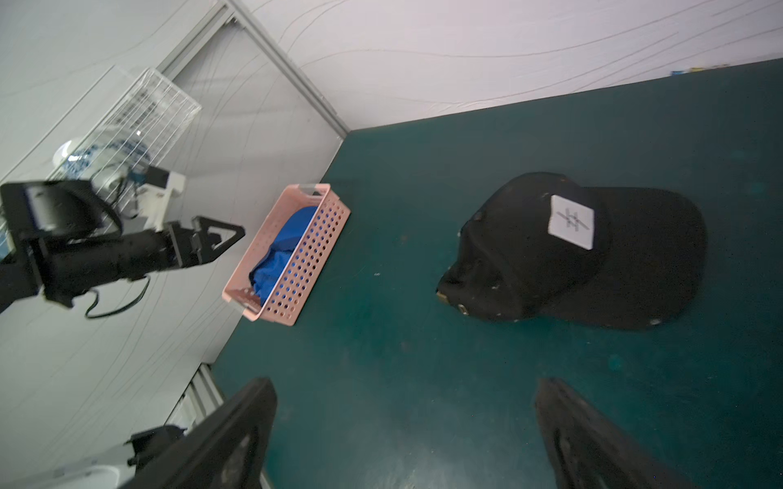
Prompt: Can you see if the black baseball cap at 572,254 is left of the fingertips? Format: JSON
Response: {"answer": false}

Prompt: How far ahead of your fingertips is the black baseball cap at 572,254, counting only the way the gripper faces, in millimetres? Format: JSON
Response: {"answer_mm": 191}

